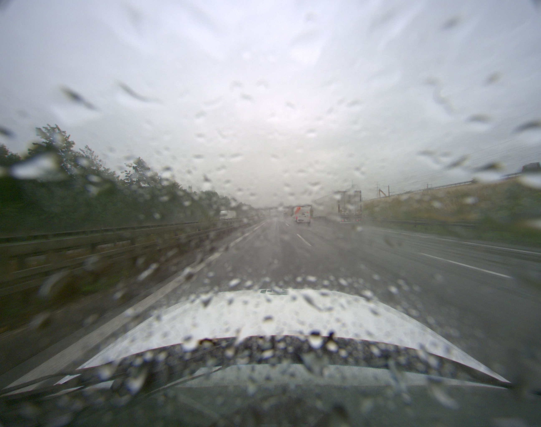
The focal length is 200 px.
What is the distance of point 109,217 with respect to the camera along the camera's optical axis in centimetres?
3360

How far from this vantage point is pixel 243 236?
14.3 meters

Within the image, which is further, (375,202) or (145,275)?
(375,202)

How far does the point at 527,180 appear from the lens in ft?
56.5

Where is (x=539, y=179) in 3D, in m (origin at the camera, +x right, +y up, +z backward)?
(20.88, 2.52, -15.91)

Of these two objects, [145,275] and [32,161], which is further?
[32,161]

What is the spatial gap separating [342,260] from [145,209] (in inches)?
1735

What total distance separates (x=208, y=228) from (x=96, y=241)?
26.2ft

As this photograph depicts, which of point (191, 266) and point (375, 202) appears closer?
point (191, 266)

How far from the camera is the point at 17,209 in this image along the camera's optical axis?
929 inches

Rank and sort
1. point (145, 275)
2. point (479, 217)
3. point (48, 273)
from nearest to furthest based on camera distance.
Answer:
point (48, 273) < point (145, 275) < point (479, 217)

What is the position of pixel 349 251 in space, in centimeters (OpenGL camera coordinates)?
(790, -410, -2121)

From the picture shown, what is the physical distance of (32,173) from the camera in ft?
84.8

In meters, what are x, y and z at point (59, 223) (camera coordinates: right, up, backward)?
(-27.46, -1.36, -25.87)

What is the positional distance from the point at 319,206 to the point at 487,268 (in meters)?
17.2

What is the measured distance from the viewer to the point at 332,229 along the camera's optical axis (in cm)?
2184

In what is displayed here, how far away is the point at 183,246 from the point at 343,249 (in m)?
17.0

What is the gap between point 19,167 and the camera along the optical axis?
82.2ft

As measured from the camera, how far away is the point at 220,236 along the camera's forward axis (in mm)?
13983

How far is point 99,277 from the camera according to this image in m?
4.71

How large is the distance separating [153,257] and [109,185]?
145ft

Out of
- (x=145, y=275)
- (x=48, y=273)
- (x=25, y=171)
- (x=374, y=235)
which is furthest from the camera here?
(x=25, y=171)

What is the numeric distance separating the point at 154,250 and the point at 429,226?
19558 mm
